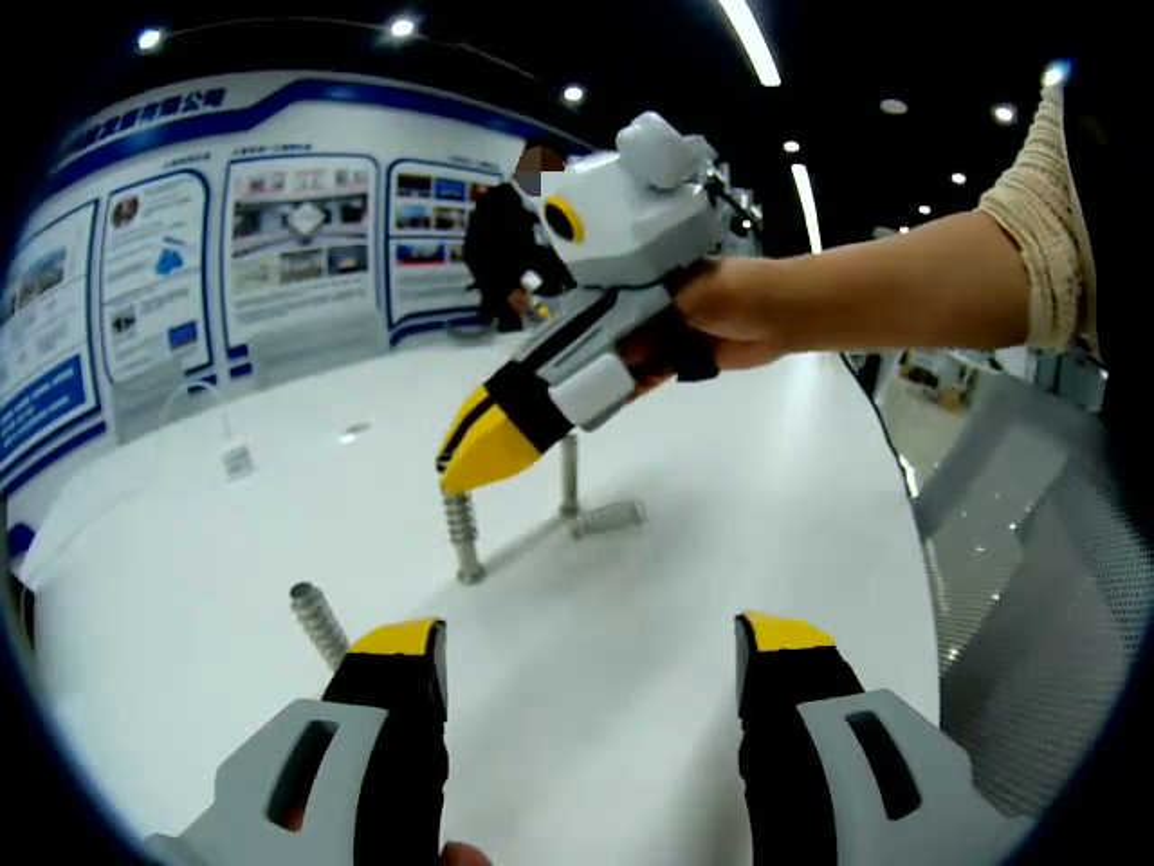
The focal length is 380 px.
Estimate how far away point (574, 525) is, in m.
0.254
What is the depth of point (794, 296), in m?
0.163
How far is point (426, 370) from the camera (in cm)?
76.0
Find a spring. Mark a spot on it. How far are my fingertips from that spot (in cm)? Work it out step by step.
Where the fingertips would meet: at (593, 621), depth: about 11.6 cm
Spring: at (615, 515), depth: about 25.8 cm
Forward = object depth - fingertip depth = 25.8 - 11.6 = 14.2 cm
Right of the fingertips: about 1.9 cm
Down from the fingertips: about -0.9 cm
Total distance = sqrt(forward^2 + right^2 + down^2) = sqrt(14.2^2 + 1.9^2 + (-0.9)^2) = 14.4 cm
